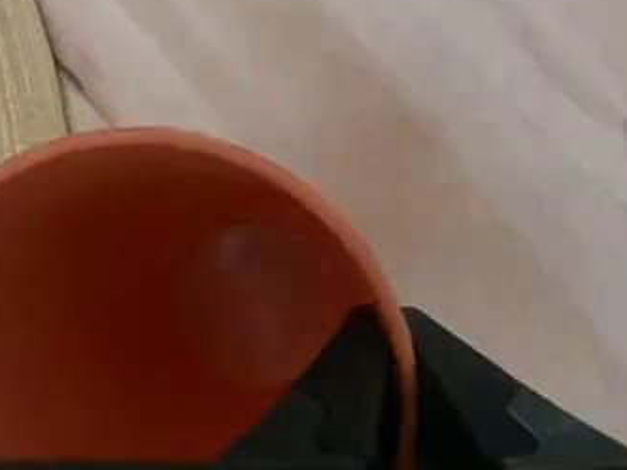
(1) Give the 3D distance separating the point at (372, 395) and the point at (225, 27). Give it in cm.
Solution: Somewhere around 14.0 cm.
(2) Let me know the depth of the point at (418, 425). Give it in cm.
Solution: That's 8.2 cm.
(3) How far from the camera would you say the point at (299, 308) is in cm?
Solution: 15.9 cm.
(4) Give me the range from the camera to the point at (372, 395). Give it in cm.
Solution: About 7.2 cm from the camera.
(5) Is the point at (225, 27) nearer the camera than the point at (365, 376) is?
Solution: No
